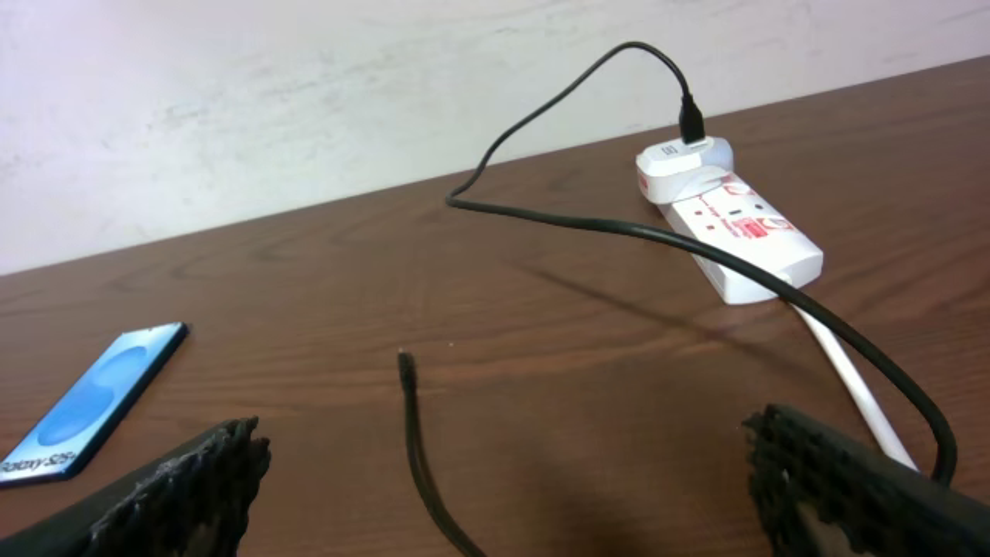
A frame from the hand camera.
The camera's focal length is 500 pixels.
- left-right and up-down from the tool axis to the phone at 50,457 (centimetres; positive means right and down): [-31.1, 19.0]
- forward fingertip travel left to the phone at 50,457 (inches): 7.5
